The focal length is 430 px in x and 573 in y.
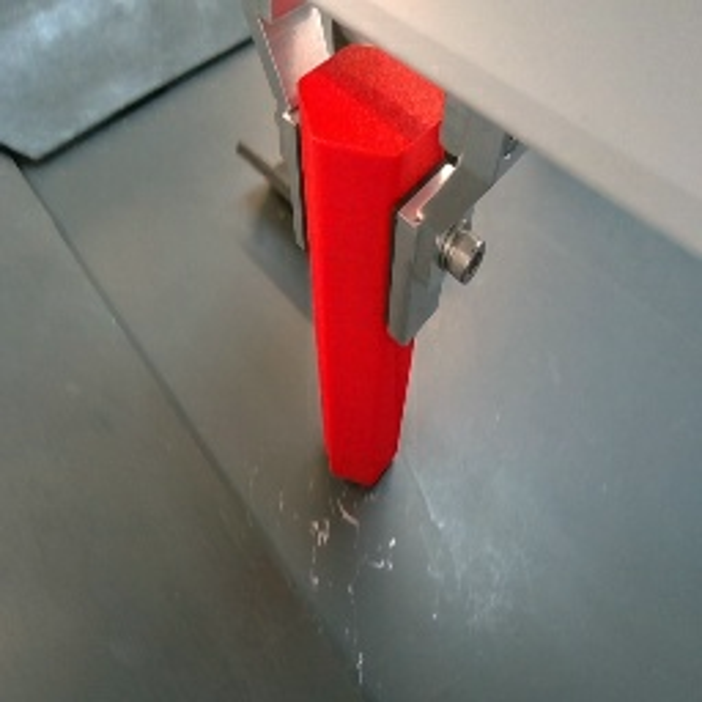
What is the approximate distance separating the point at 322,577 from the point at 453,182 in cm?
15.9

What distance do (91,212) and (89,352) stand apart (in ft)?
0.467

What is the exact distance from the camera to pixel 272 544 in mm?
216

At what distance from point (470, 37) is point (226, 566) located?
173 mm

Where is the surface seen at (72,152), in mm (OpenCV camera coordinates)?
(-238, -131, 373)

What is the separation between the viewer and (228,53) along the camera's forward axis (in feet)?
1.443

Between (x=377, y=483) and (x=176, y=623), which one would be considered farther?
(x=377, y=483)

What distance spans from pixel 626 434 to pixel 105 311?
0.317 m

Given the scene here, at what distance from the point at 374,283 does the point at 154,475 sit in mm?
130

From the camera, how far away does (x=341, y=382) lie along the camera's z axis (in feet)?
0.557

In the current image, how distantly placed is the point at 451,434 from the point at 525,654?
0.282 ft

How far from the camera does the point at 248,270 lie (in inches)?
11.90

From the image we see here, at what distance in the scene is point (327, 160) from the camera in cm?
11.1

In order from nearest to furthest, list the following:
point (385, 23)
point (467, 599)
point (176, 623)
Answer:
1. point (385, 23)
2. point (176, 623)
3. point (467, 599)

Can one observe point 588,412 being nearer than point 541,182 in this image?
Yes

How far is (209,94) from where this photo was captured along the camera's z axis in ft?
1.334

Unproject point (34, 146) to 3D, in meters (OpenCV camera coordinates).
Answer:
(-0.263, -0.131, 0.361)

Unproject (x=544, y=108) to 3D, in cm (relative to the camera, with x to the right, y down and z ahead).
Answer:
(3.2, -2.9, 6.8)

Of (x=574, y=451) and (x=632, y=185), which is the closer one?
(x=632, y=185)

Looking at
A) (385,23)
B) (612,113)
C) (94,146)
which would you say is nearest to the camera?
(612,113)

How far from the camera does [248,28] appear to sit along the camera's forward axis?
1.455 feet

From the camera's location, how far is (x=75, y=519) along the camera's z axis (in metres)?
0.163

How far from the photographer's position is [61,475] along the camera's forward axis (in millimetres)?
173
